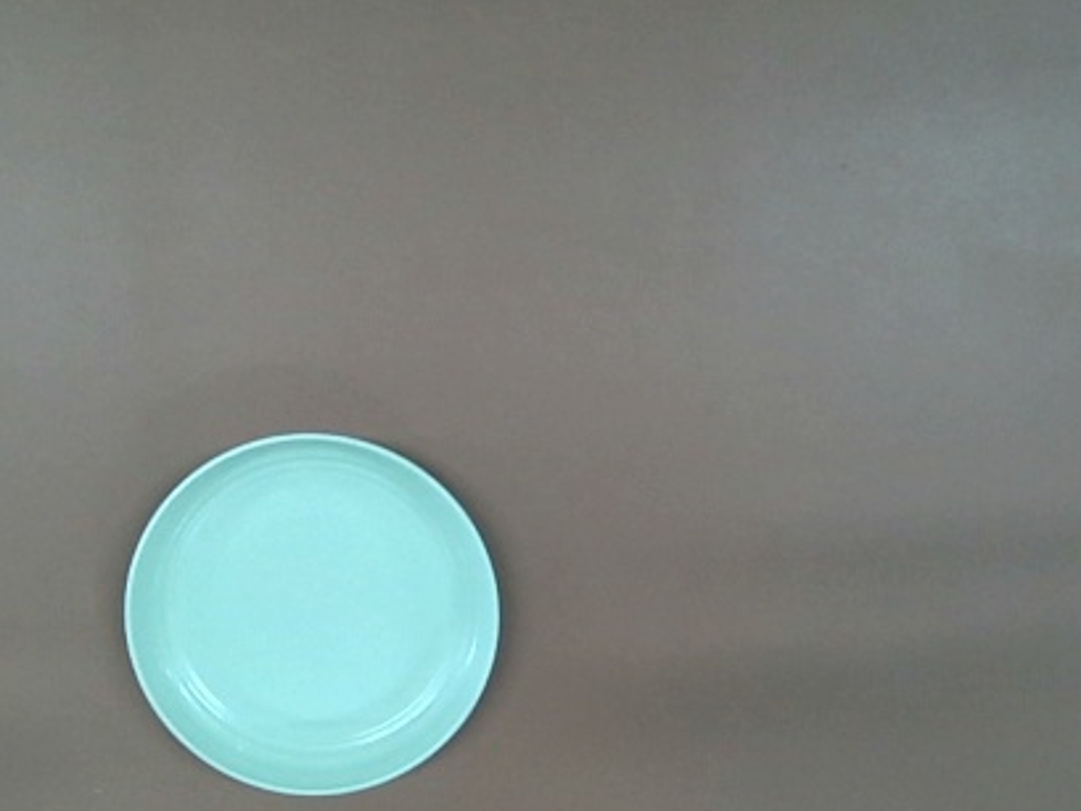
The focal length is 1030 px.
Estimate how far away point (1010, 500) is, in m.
0.563
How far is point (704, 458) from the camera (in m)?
0.557
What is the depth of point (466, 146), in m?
0.530
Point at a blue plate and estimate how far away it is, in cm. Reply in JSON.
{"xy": [313, 593], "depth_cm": 56.3}
